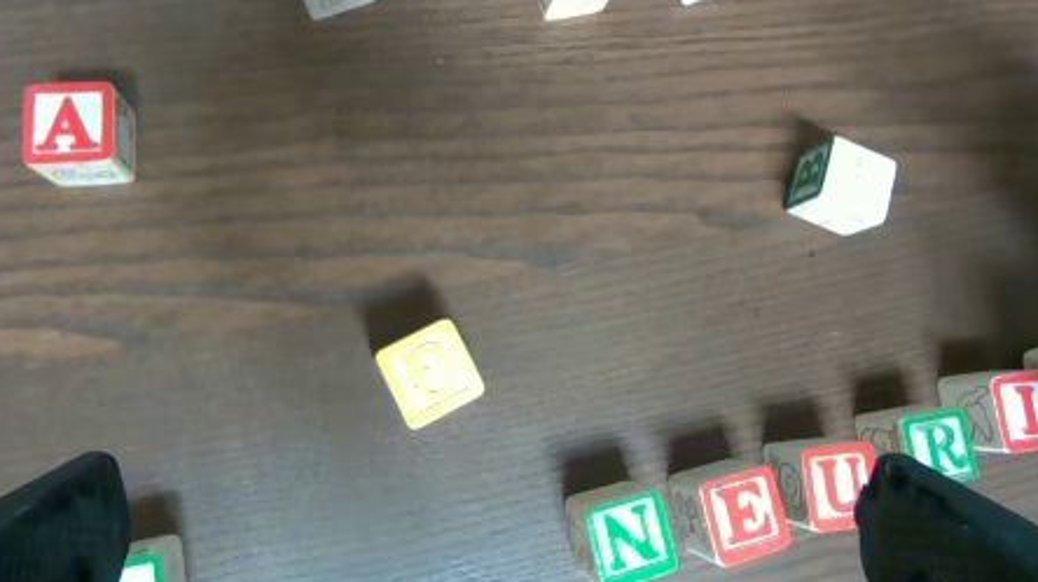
**Question:** From the camera, how far is the pale cube located at column 847, row 174? Reply in plain English.
**Answer:** Somewhere near 12.4 in.

**Question:** the pale cube located at column 847, row 174 how wide
Reply in plain English.
**Answer:** About 1.5 in.

**Question:** For this image, determine the depth of the yellow-faced cube located at column 431, row 377. Reply in plain English.
**Answer:** It's 10.6 in away.

**Question:** The yellow-faced cube located at column 431, row 377: how wide? Reply in plain English.
**Answer:** Probably around 1.2 in.

